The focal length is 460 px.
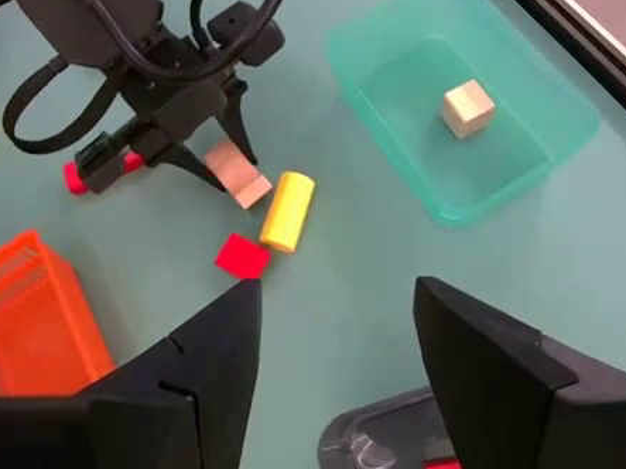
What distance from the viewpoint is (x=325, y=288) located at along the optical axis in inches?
14.57

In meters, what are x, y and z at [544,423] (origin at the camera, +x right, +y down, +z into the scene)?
(0.031, 0.025, 0.061)

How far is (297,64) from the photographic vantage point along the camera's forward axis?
0.443 metres

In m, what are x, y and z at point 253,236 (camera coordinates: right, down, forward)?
(-0.051, 0.002, 0.393)

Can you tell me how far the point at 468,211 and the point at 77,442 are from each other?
1.070ft

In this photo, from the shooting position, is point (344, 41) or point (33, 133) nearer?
point (344, 41)

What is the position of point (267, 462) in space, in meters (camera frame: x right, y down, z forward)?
(-0.033, 0.166, 0.336)

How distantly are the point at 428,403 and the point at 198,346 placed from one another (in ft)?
0.981

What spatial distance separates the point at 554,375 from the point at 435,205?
0.287 meters

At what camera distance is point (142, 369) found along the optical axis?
6.4 cm

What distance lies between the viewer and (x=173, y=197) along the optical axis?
417 mm

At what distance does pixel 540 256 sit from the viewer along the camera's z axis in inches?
13.91

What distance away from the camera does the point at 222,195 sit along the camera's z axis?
1.345 feet

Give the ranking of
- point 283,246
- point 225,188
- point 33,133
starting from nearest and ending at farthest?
point 283,246 < point 225,188 < point 33,133

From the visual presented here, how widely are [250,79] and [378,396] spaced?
308 mm

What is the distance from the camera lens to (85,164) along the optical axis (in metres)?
0.325

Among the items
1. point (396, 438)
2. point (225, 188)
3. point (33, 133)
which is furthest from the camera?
point (33, 133)

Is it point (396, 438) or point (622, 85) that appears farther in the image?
point (622, 85)

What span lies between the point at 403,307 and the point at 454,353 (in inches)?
10.86

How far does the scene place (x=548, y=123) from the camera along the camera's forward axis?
365 millimetres

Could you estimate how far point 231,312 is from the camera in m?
0.085

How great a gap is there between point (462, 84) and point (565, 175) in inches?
4.64

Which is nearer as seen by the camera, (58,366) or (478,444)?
(478,444)
